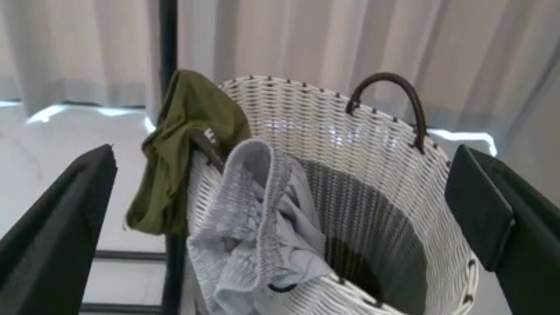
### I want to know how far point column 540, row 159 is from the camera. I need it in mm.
~1176 millimetres

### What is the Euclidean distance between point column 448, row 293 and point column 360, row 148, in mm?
~298 millimetres

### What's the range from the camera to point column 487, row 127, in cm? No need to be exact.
~163 centimetres

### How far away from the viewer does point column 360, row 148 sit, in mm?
~745 millimetres

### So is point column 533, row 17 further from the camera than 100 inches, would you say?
no

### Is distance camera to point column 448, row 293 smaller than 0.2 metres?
no

